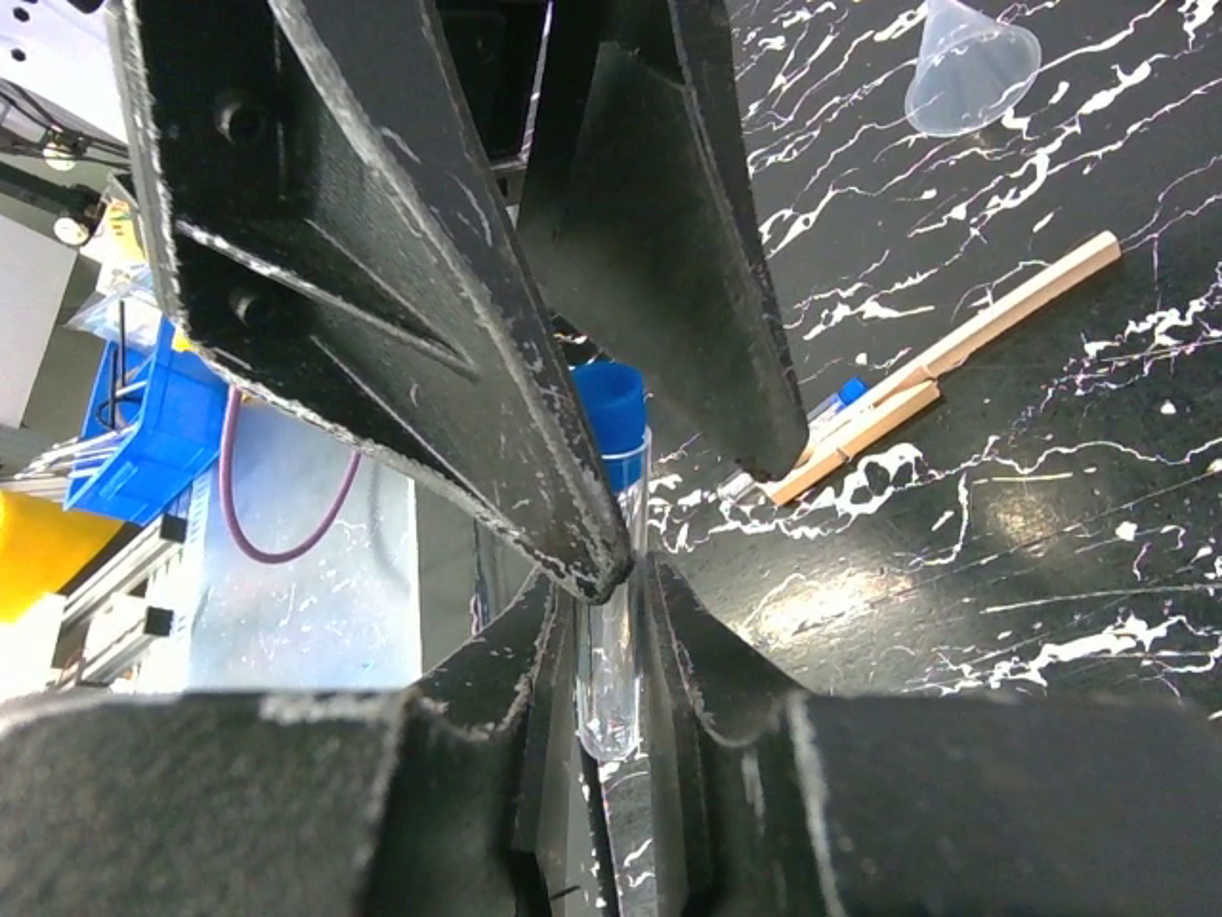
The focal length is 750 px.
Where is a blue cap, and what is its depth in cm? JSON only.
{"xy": [608, 386], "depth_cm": 10.9}
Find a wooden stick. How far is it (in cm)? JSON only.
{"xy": [871, 419], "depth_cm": 33.2}
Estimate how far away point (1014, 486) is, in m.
0.298
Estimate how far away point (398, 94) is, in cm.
8.3
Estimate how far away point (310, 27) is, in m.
0.076
